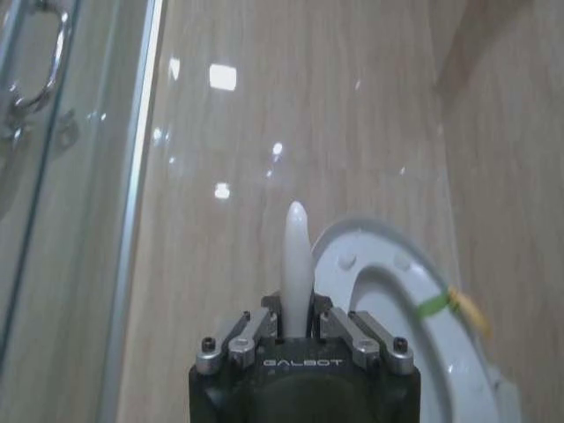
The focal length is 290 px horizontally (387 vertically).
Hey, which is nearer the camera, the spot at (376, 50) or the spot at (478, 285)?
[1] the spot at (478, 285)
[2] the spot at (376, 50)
[1] the spot at (478, 285)
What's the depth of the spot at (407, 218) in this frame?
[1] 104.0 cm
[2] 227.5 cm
[1] 104.0 cm
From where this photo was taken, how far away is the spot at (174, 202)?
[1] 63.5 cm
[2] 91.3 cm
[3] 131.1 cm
[2] 91.3 cm
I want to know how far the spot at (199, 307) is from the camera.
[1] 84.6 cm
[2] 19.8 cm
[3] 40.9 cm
[1] 84.6 cm
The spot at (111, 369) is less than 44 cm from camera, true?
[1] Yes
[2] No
[2] No
